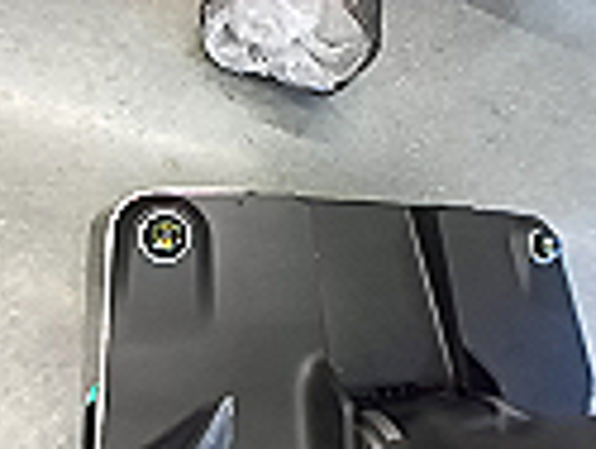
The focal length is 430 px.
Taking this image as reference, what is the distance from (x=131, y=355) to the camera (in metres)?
0.417

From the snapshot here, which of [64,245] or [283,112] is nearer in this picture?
[64,245]

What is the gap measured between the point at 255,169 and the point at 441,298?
414mm

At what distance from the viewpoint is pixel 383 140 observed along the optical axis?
37.81 inches

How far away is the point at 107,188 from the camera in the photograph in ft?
2.345

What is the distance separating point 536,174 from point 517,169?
2.66 inches

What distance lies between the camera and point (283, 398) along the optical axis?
0.447 metres

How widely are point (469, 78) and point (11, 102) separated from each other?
992 mm

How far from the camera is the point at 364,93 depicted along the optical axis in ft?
3.153

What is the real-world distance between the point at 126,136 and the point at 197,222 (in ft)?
1.182

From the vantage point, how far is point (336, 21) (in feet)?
2.356

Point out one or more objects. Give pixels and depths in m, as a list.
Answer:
- likely trash bag (283, 45): 0.725 m

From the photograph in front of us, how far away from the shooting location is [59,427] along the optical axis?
2.106ft

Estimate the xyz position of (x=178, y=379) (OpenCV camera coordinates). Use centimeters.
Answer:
(-11.7, 15.3, 42.5)

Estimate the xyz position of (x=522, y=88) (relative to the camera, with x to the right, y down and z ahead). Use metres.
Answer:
(0.596, -0.362, 1.161)

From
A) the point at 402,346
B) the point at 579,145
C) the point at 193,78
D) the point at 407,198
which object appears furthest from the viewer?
the point at 579,145

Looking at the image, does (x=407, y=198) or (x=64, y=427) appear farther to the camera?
(x=407, y=198)

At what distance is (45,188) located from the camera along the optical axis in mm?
681
